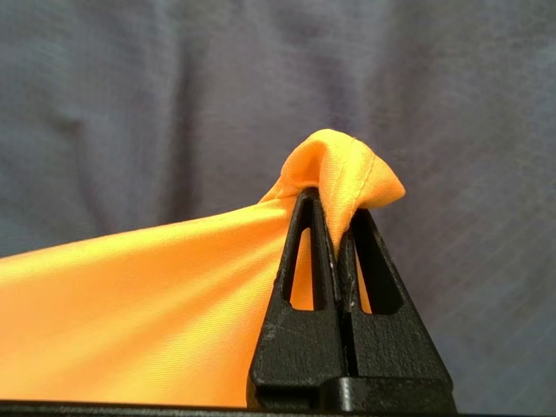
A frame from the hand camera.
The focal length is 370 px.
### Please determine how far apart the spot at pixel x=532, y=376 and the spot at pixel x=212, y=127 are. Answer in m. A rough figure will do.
0.19 meters

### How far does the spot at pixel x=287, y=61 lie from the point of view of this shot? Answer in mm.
201 millimeters

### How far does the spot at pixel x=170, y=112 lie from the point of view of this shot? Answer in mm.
211 millimeters

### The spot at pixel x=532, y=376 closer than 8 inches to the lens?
Yes

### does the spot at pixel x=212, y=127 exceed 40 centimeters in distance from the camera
No

